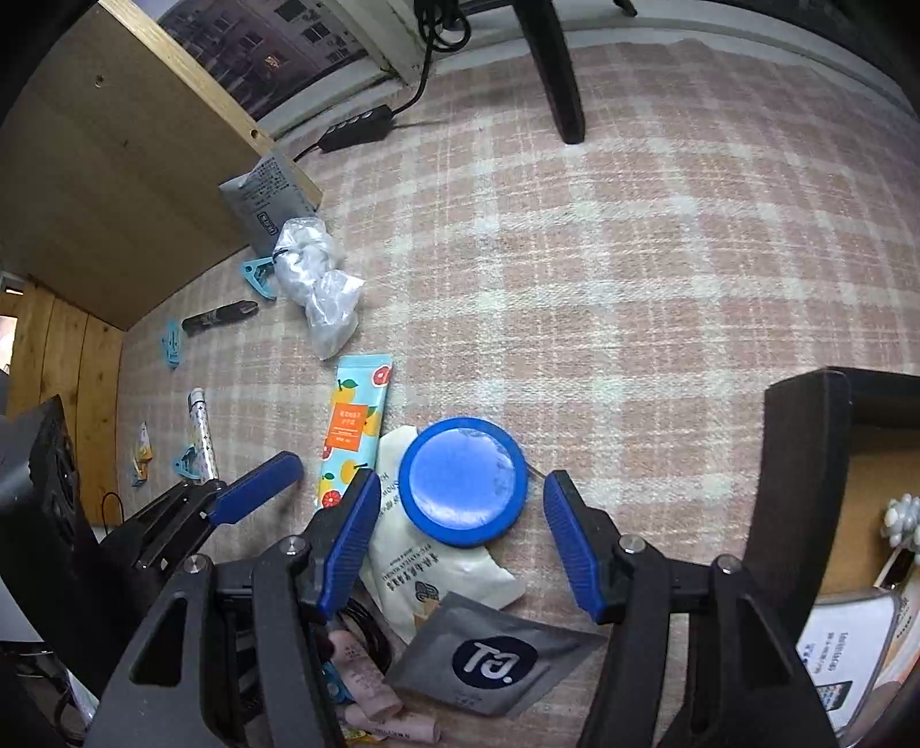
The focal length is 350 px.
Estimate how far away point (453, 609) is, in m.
0.112
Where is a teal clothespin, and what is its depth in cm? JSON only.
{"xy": [257, 271], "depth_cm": 22.0}
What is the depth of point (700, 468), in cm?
10.8
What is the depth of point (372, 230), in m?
0.185
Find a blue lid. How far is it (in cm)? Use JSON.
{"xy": [461, 471], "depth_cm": 13.0}
